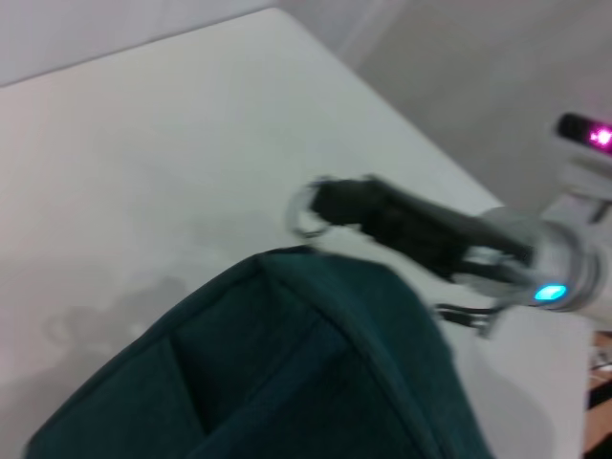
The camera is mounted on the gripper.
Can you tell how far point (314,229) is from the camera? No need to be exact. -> 55 cm
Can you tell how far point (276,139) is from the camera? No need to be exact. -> 61 cm
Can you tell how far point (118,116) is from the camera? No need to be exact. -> 51 cm
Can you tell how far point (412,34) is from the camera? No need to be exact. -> 137 cm
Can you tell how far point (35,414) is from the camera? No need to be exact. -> 33 cm
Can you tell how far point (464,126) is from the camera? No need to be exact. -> 145 cm
